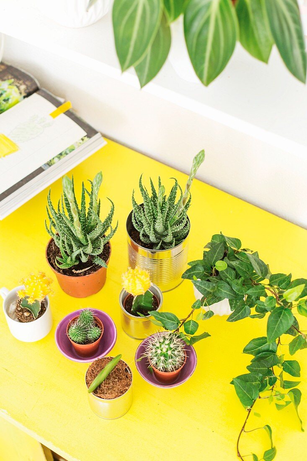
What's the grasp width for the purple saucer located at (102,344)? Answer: approx. 4.0 inches
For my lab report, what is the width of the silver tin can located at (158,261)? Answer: approx. 4.1 inches
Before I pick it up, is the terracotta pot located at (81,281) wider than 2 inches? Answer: yes
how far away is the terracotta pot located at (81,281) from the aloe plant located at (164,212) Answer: approx. 7.2 inches
